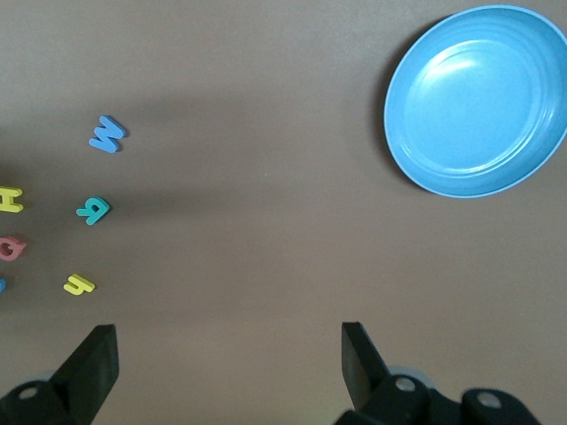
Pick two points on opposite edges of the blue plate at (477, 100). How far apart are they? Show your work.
Actual span ~ 19.6 cm
Edges: (476, 8), (476, 196)
Span in pixels = 196 - 8 = 188 px
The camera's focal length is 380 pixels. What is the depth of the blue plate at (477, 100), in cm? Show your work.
Depth = focal length * actual span / span in pixels = 380 * 19.6 / 188 = 39.6 cm
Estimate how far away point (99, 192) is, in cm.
46.1
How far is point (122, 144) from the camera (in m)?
0.442
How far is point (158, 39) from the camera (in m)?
0.406
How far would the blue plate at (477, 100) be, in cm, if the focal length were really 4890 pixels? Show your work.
Depth = focal length * actual span / span in pixels = 4890 * 19.6 / 188 = 509.8 cm
